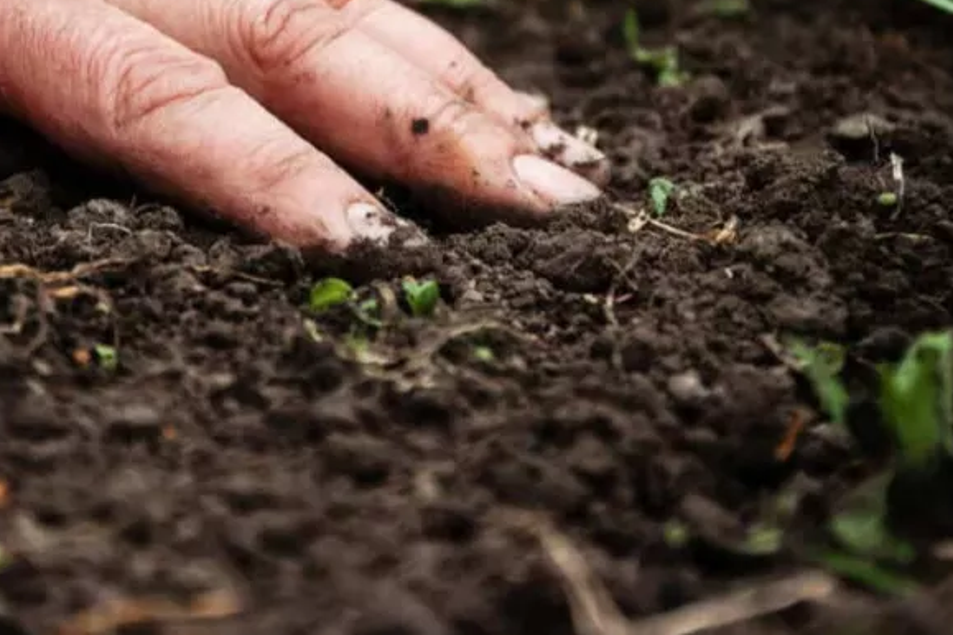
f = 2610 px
What's the distance to the small green sprout at column 924, row 400 from the camera position in inches?
=> 15.4 inches
camera to the spot at pixel column 813, row 430 distance pls
Measure in inches.
=> 16.0 inches
Judging from the image, how far is the spot at pixel column 813, row 430 from the small green sprout at column 924, row 400 in inches?
=> 0.8 inches
does the spot at pixel column 599, row 421 sit closer to the lens than the spot at pixel column 88, row 119 does
=> Yes
How far back from the lens is the spot at pixel column 639, row 418 in inches?
=> 15.9 inches
